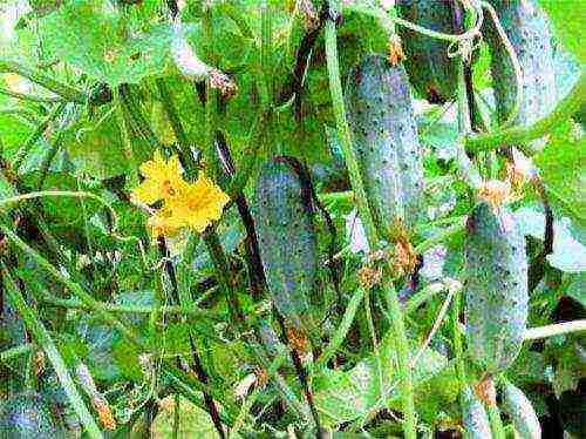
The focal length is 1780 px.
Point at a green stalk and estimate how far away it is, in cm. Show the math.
Location: (341, 329)
Opposite edges: (319, 369), (362, 288)
Span in the image = √((362 - 319)² + (369 - 288)²) = 92 px
Physical span ≈ 5.1 cm
Depth = focal length × physical span / span in the image = 1780 × 5.1 / 92 = 98.7 cm
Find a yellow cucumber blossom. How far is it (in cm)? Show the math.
Location: (178, 197)
Opposite edges: (141, 173), (218, 218)
Span in the image = √((218 - 141)² + (218 - 173)²) = 89 px
Physical span ≈ 5.1 cm
Depth = focal length × physical span / span in the image = 1780 × 5.1 / 89 = 102.0 cm
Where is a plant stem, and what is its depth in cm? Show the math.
Location: (36, 135)
Opposite edges: (13, 167), (62, 102)
Span in the image = √((62 - 13)² + (167 - 102)²) = 81 px
Physical span ≈ 5.5 cm
Depth = focal length × physical span / span in the image = 1780 × 5.5 / 81 = 120.9 cm
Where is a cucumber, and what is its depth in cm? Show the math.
Location: (386, 142)
Opposite edges: (372, 55), (390, 236)
Span in the image = √((390 - 372)² + (236 - 55)²) = 182 px
Physical span ≈ 9.4 cm
Depth = focal length × physical span / span in the image = 1780 × 9.4 / 182 = 91.9 cm
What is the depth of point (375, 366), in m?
1.141
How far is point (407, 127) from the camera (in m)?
0.934
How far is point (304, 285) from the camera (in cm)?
97.0
